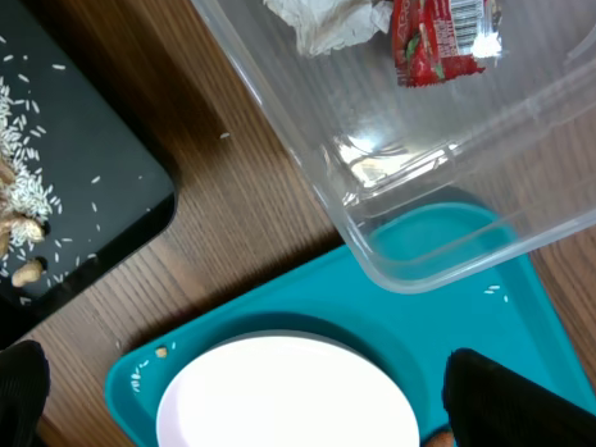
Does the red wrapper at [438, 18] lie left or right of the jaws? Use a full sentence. Relative to the end effector, the red wrapper at [438, 18] falls on the right.
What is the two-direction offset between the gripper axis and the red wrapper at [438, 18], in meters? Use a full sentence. To center the red wrapper at [438, 18] on the tool axis, the gripper moves 0.089 meters right and 0.071 meters up.
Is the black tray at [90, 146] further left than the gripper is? yep
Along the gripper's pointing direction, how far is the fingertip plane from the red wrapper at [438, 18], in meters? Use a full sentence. The along-axis distance from the fingertips to the red wrapper at [438, 18] works out to 0.142 meters.
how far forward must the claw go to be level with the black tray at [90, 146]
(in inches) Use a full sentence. The gripper's remaining advance to be level with the black tray at [90, 146] is 7.0 inches.
